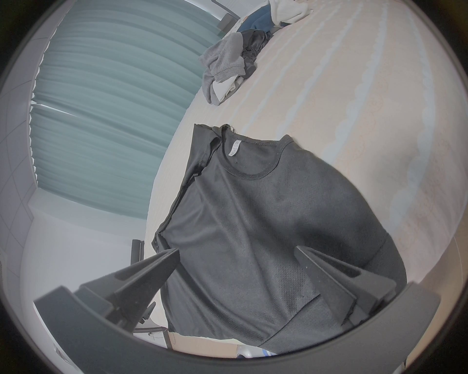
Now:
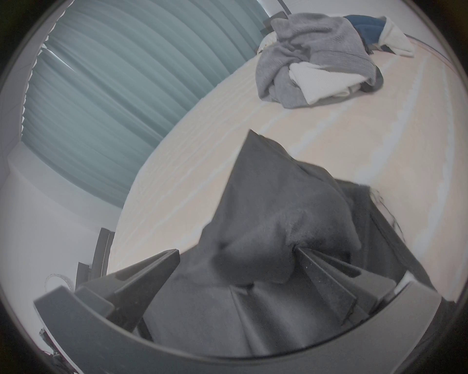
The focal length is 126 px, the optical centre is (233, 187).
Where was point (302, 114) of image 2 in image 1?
[220, 106]
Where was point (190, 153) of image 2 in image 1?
[184, 146]
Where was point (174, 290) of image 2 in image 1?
[180, 203]
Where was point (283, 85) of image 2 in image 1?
[212, 95]
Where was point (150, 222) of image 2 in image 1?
[169, 192]
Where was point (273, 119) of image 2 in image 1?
[212, 114]
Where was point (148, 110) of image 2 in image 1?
[148, 130]
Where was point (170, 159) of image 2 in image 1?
[174, 156]
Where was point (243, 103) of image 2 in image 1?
[204, 108]
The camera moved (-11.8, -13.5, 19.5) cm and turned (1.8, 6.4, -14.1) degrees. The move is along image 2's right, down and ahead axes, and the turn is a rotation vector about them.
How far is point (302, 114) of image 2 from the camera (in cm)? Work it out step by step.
In image 1: (220, 106)
Lens distortion: too large to triangulate
Estimated depth ≈ 15.4 cm
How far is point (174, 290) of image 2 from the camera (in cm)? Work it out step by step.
In image 1: (180, 203)
Lens distortion: too large to triangulate
Estimated depth ≈ 14.0 cm
